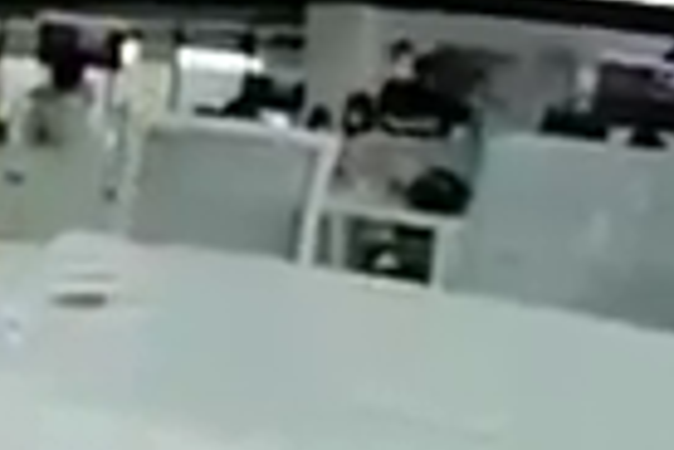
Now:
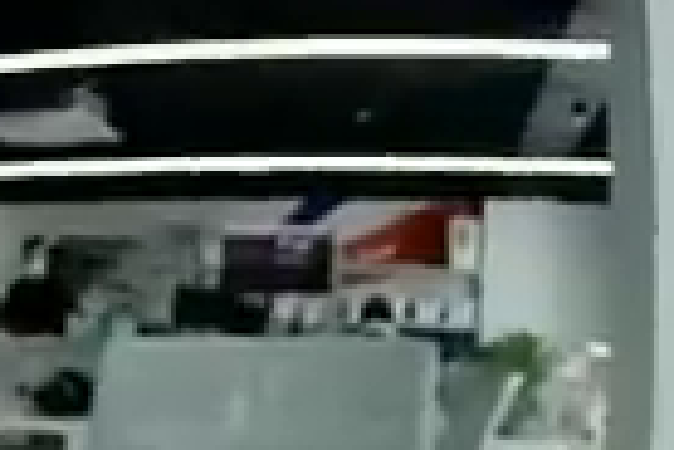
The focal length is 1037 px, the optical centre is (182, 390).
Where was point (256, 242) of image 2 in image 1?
[632, 73]
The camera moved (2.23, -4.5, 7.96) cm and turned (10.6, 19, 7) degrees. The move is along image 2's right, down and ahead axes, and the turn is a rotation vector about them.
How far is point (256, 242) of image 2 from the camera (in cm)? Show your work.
Same point in image 1: (632, 73)
Lens distortion: too large to triangulate
Depth by eye: about 449.3 cm
